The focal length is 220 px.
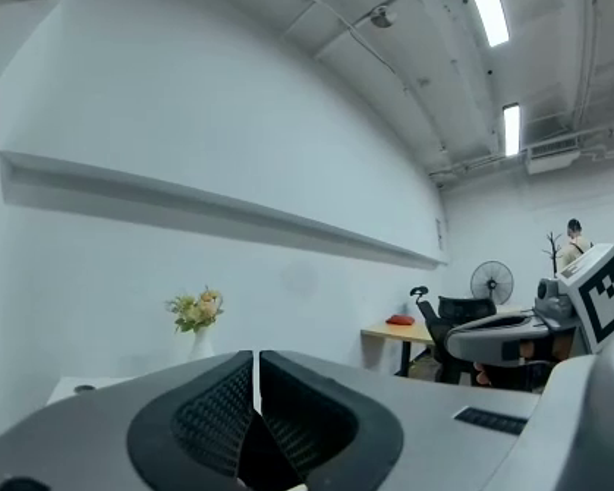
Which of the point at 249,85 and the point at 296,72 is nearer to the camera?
the point at 249,85

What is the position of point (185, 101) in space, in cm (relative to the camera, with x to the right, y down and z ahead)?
(-50.0, -64.4, 76.8)

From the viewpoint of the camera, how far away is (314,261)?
144.5cm

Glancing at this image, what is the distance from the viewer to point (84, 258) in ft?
1.813

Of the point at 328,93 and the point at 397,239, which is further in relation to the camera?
the point at 397,239

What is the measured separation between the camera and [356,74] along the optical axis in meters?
1.861

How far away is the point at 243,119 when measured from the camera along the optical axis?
39.19 inches

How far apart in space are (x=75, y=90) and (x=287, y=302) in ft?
4.680

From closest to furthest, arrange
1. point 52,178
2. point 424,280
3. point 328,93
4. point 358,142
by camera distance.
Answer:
point 52,178 < point 328,93 < point 358,142 < point 424,280

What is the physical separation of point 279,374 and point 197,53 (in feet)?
4.549

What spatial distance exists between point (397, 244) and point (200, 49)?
2174 millimetres

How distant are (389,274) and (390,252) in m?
0.228

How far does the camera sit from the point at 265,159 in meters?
1.067

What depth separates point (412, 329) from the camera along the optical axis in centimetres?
176.9

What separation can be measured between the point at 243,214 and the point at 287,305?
571 millimetres

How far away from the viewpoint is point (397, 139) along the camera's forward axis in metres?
2.741

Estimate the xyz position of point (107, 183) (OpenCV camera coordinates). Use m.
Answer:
(-0.772, -0.254, 0.632)

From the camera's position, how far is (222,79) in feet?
3.037

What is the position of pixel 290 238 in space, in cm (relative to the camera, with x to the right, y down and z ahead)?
(-9.3, -4.4, 131.9)

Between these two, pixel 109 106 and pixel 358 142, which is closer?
pixel 109 106

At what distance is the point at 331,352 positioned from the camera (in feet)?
4.921

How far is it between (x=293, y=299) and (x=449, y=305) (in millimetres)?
892

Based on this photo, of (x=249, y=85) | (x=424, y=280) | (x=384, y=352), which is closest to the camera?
(x=249, y=85)
